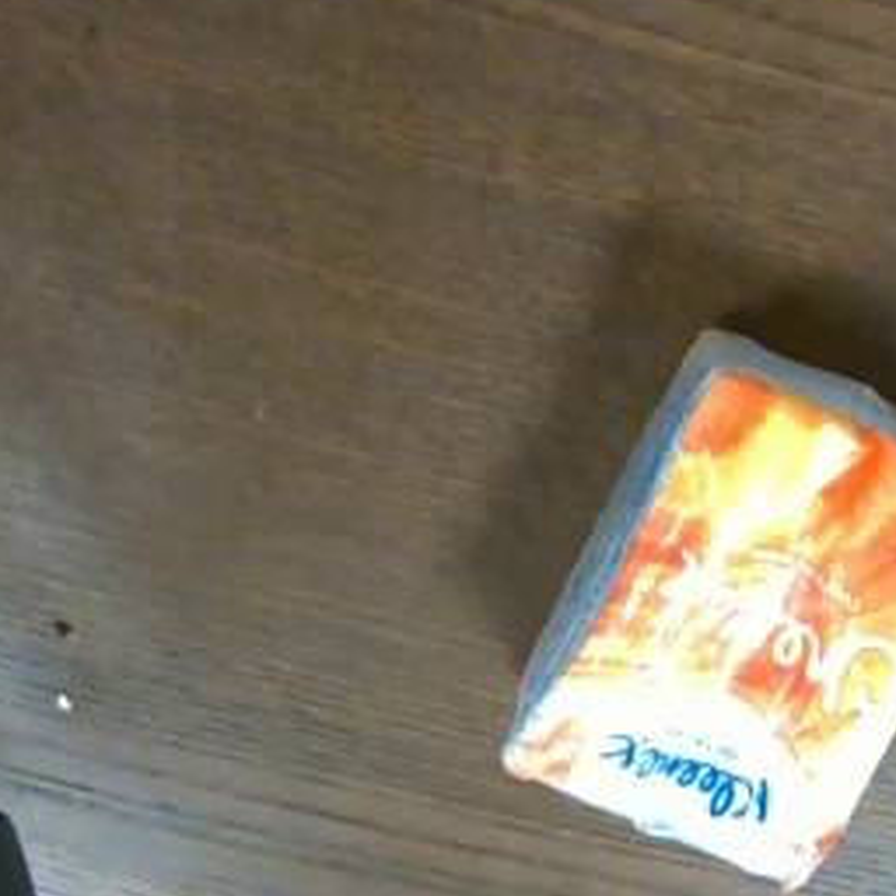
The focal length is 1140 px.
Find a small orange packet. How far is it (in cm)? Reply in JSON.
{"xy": [796, 547], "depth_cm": 16.6}
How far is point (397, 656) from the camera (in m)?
0.207
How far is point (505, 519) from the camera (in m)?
0.197
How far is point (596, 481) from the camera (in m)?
0.193
